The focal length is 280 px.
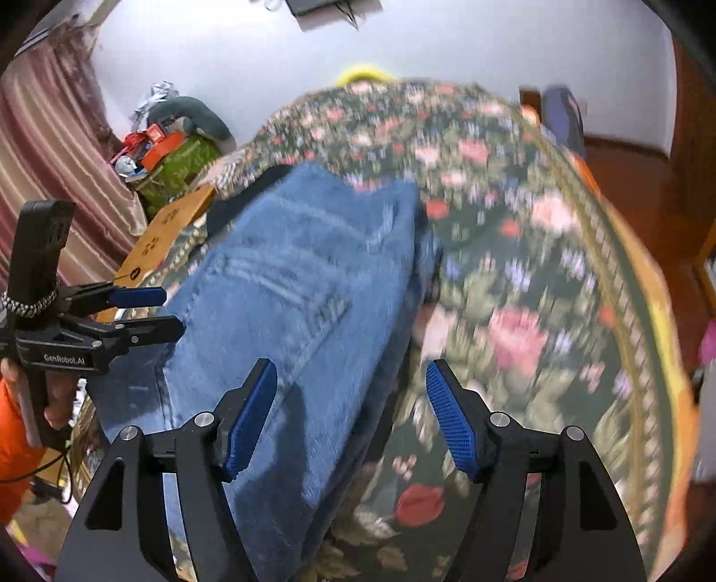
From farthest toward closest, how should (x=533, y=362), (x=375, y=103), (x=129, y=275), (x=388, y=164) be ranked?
(x=129, y=275) > (x=375, y=103) > (x=388, y=164) > (x=533, y=362)

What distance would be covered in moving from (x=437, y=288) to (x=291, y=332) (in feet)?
0.458

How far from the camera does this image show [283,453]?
0.104 metres

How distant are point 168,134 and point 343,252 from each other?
169.8 cm

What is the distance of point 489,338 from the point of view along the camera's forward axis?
0.187 m

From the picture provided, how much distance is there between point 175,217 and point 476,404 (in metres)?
0.936

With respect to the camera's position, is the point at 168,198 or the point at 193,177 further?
the point at 168,198

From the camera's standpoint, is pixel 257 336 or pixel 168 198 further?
pixel 168 198

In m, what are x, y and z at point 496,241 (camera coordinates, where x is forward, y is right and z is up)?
(0.232, 0.136, 0.052)

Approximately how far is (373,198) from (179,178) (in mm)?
1537

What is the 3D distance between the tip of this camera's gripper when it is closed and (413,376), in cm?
6.6

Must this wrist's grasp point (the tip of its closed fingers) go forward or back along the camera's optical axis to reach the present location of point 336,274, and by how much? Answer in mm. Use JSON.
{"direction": "forward", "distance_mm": 44}

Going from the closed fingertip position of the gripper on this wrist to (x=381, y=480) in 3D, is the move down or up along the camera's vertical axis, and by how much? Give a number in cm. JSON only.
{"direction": "down", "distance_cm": 6.8}

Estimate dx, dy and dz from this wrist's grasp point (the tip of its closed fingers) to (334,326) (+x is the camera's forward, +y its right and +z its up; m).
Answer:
(0.012, -0.010, 0.021)

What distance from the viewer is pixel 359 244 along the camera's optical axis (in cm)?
19.6

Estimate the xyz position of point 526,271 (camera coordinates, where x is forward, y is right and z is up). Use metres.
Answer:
(0.204, 0.151, 0.023)

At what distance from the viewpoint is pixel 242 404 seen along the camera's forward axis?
0.076m

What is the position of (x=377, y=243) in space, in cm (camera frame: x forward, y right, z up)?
(19.5, 1.9, 3.9)

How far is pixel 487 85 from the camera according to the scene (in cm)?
99.1

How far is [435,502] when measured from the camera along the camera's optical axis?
0.117m

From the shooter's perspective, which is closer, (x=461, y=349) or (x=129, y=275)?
(x=461, y=349)

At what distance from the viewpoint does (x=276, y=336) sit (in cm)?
14.2

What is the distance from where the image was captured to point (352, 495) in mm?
127

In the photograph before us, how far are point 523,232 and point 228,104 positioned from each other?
1.756 meters

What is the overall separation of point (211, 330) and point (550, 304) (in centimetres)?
24.7

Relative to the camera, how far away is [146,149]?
3.863 ft

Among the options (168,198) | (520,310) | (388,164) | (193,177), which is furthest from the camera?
(168,198)
